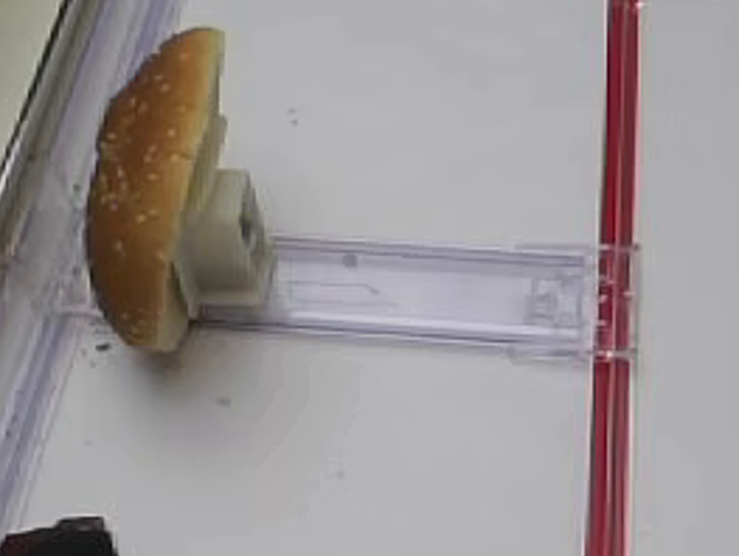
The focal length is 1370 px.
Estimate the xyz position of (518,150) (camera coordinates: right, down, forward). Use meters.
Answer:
(0.048, -0.042, 0.442)

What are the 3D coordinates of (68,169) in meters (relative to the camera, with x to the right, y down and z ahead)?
(-0.097, -0.035, 0.451)

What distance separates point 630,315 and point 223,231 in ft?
0.398

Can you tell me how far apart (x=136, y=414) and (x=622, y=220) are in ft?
0.517

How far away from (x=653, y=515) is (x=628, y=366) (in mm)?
47

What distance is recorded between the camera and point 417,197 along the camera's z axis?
433 mm

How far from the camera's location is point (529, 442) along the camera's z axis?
14.95 inches

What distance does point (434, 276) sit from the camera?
41.5 cm

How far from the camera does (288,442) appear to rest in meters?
0.385

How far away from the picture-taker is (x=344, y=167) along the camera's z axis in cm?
44.3

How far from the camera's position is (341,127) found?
0.452 meters

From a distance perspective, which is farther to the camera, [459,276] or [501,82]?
[501,82]

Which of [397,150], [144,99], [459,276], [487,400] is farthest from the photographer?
[397,150]

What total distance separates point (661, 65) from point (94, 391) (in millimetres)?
215

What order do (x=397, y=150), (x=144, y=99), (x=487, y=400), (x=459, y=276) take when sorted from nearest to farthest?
(x=144, y=99), (x=487, y=400), (x=459, y=276), (x=397, y=150)

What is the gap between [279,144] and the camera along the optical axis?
0.450 meters

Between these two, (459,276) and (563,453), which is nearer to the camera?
(563,453)

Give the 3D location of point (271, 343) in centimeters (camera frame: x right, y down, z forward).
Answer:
(-2.9, 1.9, 40.5)

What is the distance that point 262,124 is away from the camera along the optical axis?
0.456 metres

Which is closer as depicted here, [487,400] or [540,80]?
[487,400]

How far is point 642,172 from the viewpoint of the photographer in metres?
0.433

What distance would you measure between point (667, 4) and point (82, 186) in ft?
0.689

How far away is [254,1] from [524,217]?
0.137 m
